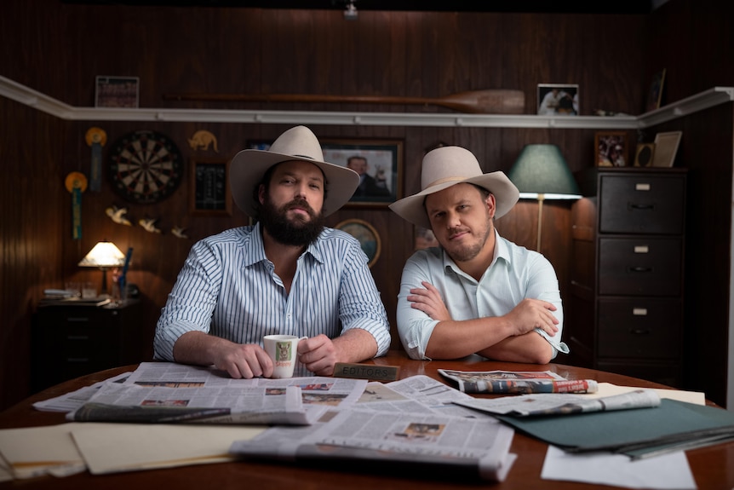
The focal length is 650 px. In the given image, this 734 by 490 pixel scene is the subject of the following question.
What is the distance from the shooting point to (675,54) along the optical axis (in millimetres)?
4301

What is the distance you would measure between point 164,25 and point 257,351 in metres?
3.97

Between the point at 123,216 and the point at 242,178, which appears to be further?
the point at 123,216

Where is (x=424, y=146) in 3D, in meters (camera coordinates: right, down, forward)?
(0.43, -0.74, 4.84)

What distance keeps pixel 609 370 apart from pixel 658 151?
1.53m

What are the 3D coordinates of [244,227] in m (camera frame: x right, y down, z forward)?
(-0.47, -0.07, 2.51)

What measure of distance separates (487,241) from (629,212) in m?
2.01

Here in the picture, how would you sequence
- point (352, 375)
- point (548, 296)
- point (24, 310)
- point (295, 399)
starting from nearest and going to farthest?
1. point (295, 399)
2. point (352, 375)
3. point (548, 296)
4. point (24, 310)

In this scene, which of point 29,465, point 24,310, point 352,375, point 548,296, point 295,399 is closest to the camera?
point 29,465

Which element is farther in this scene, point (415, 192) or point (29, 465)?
point (415, 192)

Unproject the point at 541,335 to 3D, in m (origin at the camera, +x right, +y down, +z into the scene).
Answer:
(0.53, 0.27, 1.95)

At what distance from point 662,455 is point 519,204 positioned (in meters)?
3.92

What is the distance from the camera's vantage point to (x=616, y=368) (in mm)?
4039

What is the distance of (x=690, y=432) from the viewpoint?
3.67 feet

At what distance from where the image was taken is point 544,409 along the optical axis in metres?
1.20

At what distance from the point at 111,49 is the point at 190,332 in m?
3.74

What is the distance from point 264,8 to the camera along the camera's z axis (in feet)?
15.9

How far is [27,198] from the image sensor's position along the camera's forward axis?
4.26 metres

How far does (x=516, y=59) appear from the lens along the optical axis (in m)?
4.84

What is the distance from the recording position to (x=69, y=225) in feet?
15.8

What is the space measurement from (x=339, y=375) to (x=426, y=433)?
1.76 feet

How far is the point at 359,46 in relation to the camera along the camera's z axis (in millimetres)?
4844
